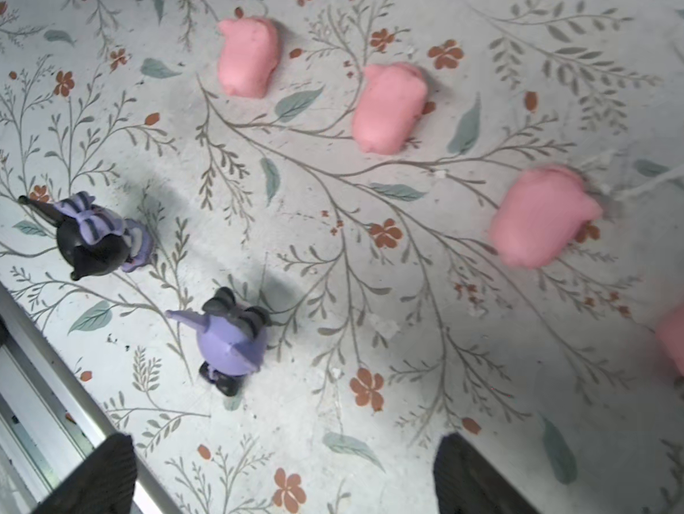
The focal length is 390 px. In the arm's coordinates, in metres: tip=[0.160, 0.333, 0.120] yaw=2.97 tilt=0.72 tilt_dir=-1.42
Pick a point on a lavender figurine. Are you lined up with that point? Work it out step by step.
Lavender figurine: at (231, 330)
Spot straight below the gripper: (340, 384)
Offset right in the image ≈ -0.044 m
Offset up in the image ≈ 0.027 m
Image right, in the arm's axes = (cos(yaw), sin(yaw)) = (cos(2.97), sin(2.97)) = (-0.985, 0.171)
Image up, in the arm's axes = (-sin(yaw), cos(yaw)) = (-0.171, -0.985)
Move = offset right · image right + offset up · image up = -0.044 · (-0.985, 0.171) + 0.027 · (-0.171, -0.985) = (0.039, -0.034) m
Target = tip + move = (0.160, 0.333) + (0.039, -0.034) = (0.199, 0.299) m
Distance to move = √(0.039² + (-0.034)²) = 0.052 m
Lined up (within 0.02 m)? 0.052 ≥ 0.02, so no
